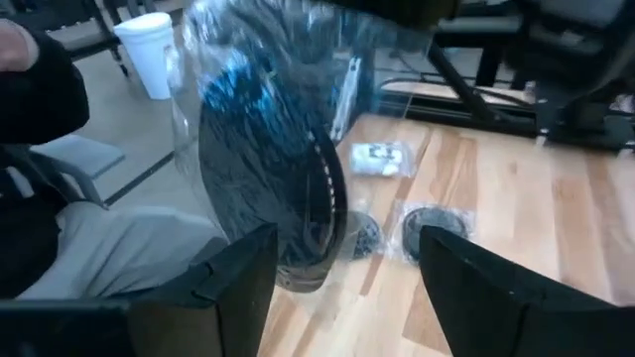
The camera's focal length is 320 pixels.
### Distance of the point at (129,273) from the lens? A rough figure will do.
72 cm.

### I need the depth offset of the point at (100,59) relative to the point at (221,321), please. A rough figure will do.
386 cm.

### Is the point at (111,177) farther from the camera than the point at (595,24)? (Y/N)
Y.

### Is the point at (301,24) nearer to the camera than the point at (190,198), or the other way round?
The point at (301,24).

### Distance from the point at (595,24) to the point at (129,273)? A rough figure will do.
85 cm.

